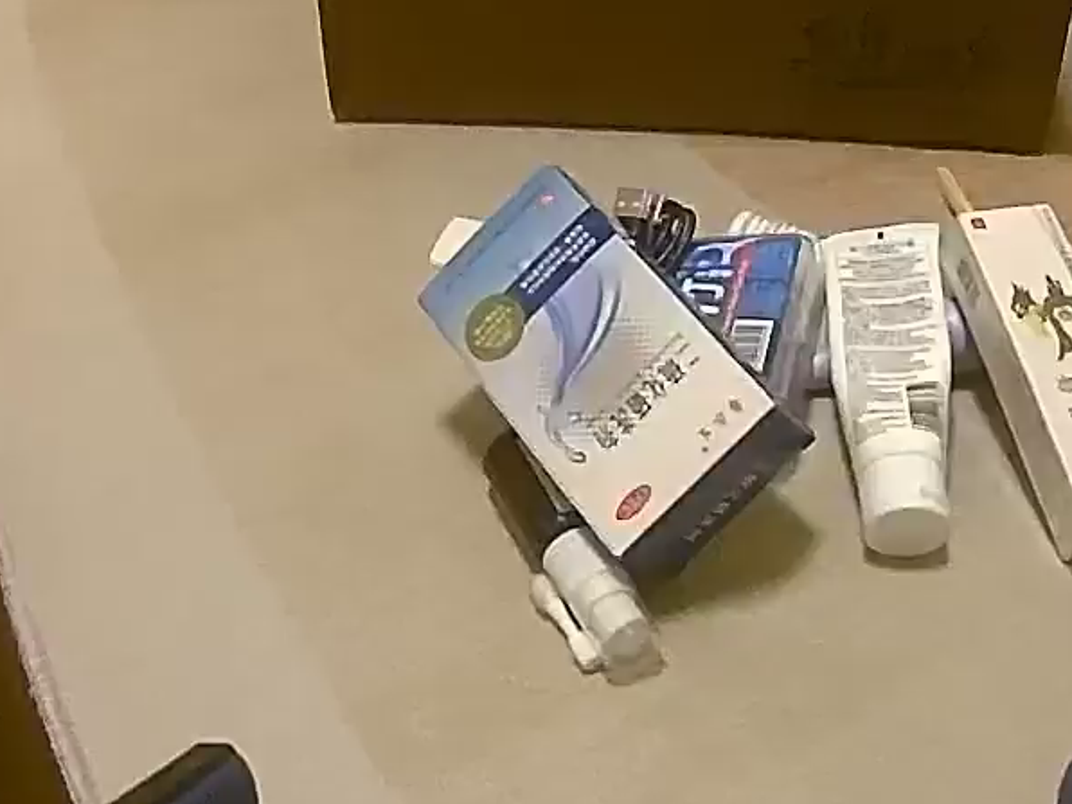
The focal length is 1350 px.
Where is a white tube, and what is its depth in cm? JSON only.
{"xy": [891, 382], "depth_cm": 45.1}
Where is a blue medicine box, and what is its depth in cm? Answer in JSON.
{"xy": [608, 373], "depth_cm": 40.1}
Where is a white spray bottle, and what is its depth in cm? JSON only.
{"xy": [594, 599], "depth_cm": 39.3}
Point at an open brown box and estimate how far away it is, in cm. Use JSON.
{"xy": [696, 6], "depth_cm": 56.7}
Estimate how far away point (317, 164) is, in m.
0.591
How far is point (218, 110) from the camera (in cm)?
62.7
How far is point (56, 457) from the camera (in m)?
0.455
